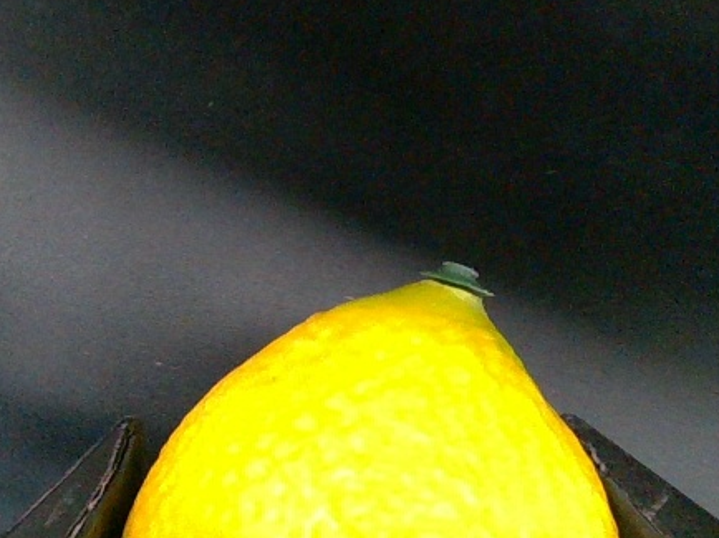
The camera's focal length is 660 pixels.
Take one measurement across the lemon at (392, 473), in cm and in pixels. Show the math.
True size ~ 5.3 cm
Endpoints: (148, 473), (597, 473)
Size in pixels = 597 - 148 = 449 px
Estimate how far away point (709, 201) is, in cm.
18.5
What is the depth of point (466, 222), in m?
0.183
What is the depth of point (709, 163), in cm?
18.7
